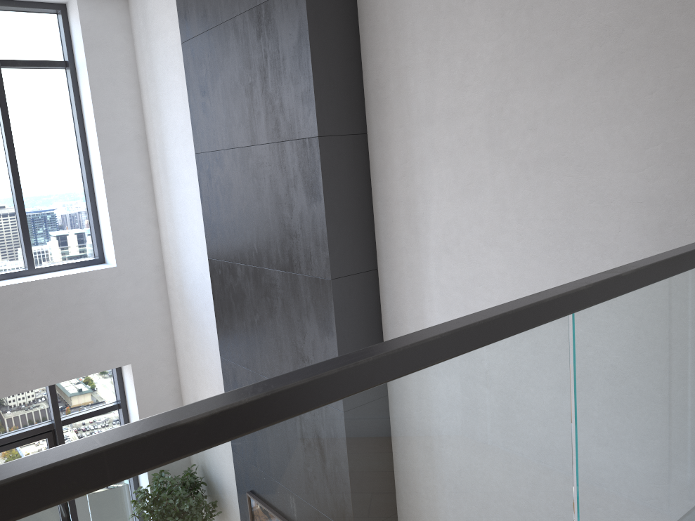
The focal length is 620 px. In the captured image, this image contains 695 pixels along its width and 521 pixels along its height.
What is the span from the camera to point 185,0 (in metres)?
4.04

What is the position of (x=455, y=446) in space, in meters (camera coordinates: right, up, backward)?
(0.20, -0.34, -1.14)

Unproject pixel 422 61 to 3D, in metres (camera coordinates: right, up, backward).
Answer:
(0.35, 0.93, -2.92)

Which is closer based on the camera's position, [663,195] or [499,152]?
[663,195]

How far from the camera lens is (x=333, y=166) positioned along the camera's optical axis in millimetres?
3197

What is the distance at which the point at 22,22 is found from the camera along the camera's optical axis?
18.3 feet

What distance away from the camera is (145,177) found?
5873mm

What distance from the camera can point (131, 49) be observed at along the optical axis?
5.71 meters

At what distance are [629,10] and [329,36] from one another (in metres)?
1.47

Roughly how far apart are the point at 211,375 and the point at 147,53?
2905 millimetres

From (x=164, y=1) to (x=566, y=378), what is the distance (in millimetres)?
4795

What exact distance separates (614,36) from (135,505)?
2143 millimetres

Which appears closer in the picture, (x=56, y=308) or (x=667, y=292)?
(x=667, y=292)

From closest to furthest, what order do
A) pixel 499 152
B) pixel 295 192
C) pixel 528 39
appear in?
pixel 528 39, pixel 499 152, pixel 295 192

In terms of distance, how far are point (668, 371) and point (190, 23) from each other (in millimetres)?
3553

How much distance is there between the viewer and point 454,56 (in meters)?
2.76

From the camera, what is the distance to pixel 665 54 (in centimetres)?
206

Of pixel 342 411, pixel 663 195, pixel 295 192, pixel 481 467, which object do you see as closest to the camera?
pixel 342 411

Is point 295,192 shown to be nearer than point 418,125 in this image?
No

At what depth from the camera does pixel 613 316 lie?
1434 millimetres

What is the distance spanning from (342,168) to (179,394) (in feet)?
12.8

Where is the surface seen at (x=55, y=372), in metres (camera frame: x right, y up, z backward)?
(-2.59, -1.00, -5.52)

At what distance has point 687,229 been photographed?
6.87 feet
